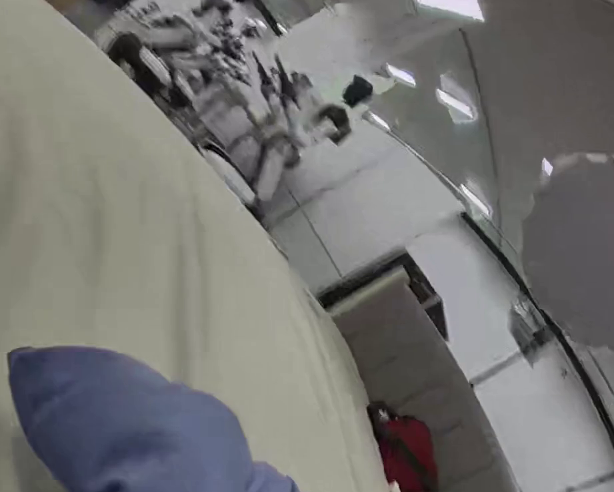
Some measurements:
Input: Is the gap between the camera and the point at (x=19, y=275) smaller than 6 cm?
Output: no
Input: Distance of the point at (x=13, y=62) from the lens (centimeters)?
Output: 28.5 cm
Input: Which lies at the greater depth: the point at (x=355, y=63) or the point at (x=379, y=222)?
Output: the point at (x=355, y=63)
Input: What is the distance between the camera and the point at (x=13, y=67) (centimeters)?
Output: 27.8 cm
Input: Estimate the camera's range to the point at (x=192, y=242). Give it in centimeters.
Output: 42.9 cm
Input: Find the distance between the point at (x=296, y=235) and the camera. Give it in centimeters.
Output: 362.7 cm
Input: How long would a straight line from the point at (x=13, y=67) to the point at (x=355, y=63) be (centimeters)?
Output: 642.0 cm
